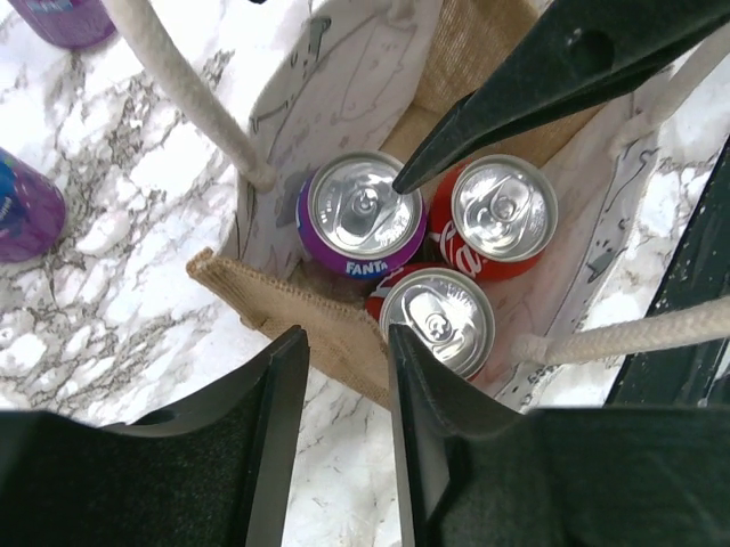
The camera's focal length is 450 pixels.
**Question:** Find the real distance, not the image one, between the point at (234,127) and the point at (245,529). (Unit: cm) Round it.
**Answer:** 12 cm

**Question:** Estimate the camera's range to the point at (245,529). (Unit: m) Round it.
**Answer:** 0.08 m

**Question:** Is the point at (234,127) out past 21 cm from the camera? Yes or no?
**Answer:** No

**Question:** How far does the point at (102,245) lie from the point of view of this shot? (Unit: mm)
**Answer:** 305 mm

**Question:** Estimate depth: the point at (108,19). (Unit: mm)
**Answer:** 313 mm

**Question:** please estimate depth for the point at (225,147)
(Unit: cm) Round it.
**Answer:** 15 cm

